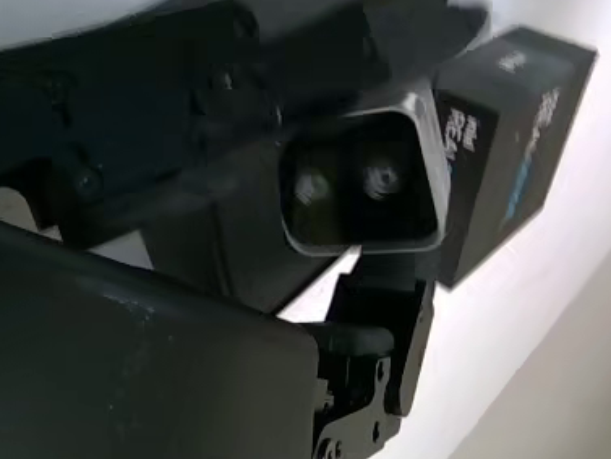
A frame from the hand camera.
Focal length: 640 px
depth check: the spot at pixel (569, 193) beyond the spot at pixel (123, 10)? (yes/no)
Yes
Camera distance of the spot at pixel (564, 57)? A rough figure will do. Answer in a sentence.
It's about 0.29 m away.
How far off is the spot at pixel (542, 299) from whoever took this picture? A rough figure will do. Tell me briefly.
Roughly 0.71 m from the viewpoint.
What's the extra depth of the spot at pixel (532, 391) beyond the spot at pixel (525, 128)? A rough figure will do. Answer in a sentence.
The spot at pixel (532, 391) sits 0.60 m further back.
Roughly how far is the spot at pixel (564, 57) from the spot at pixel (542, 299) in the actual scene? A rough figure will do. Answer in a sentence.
I get 0.47 m.
